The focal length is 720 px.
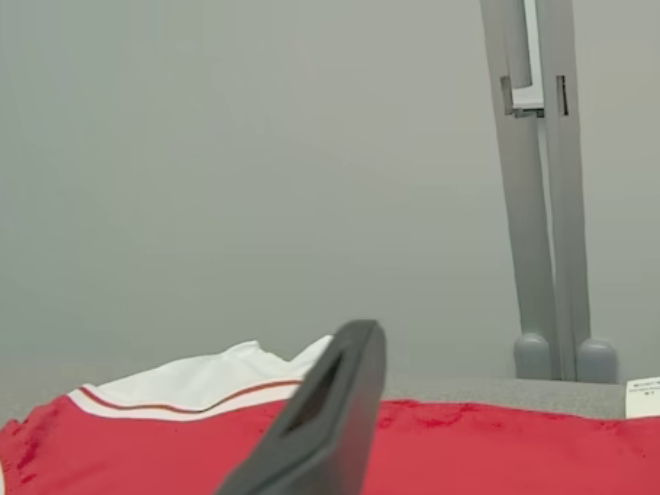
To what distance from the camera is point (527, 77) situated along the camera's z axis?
24.80 inches

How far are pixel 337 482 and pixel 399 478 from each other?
0.891 ft

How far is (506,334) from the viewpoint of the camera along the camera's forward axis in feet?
2.413

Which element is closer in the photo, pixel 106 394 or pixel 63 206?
pixel 106 394

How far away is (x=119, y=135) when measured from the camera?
87.0 cm

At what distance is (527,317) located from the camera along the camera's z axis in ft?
2.350

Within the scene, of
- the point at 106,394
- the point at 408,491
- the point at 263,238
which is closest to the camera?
the point at 408,491

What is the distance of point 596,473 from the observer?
0.311 metres

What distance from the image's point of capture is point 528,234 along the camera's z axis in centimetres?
68.3

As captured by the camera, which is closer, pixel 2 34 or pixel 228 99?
pixel 228 99

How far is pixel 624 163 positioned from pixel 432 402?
319 millimetres

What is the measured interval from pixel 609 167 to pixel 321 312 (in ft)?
1.219

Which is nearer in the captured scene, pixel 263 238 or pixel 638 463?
pixel 638 463

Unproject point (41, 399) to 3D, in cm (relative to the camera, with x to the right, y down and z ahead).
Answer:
(-18.9, 10.4, 53.4)

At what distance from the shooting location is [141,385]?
19.46 inches

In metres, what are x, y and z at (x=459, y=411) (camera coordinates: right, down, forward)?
(0.070, 0.089, 0.381)

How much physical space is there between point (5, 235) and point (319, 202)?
0.458 m

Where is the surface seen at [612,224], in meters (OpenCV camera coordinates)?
(0.261, -0.023, 0.629)

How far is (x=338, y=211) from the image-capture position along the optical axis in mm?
774

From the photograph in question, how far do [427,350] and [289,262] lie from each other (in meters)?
0.183

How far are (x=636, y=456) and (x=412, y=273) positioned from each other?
456 millimetres

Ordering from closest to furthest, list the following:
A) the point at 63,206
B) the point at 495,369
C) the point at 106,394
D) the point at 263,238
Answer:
1. the point at 106,394
2. the point at 495,369
3. the point at 263,238
4. the point at 63,206

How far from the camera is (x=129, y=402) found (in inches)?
18.66
